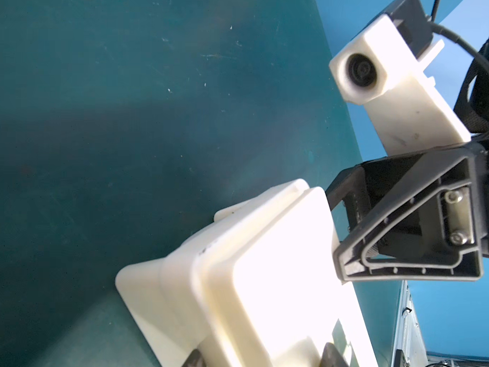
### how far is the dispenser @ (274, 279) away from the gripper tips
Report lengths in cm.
3.0 centimeters.

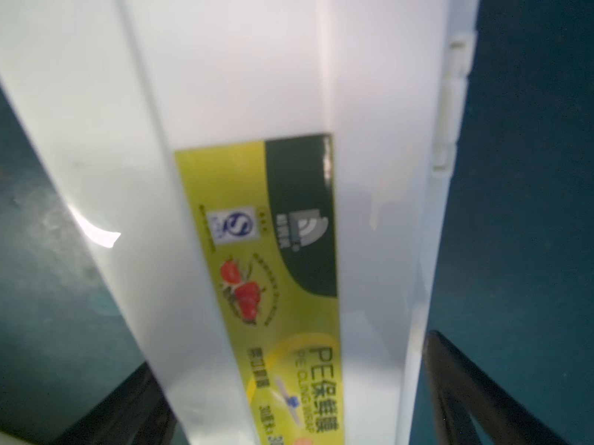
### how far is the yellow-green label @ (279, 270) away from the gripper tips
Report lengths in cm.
4.9 centimeters.

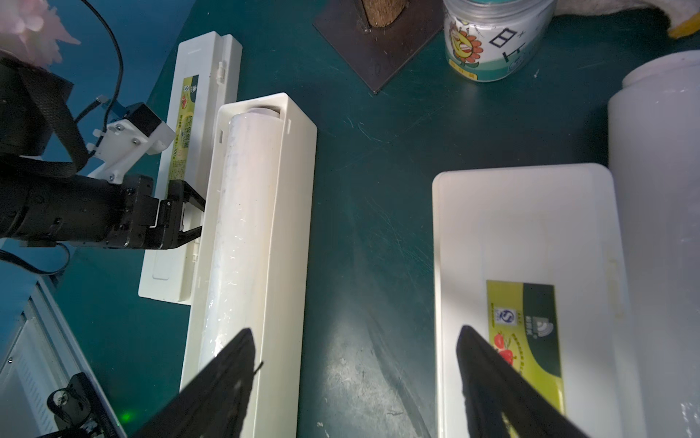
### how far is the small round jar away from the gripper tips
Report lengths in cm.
22.2 centimeters.

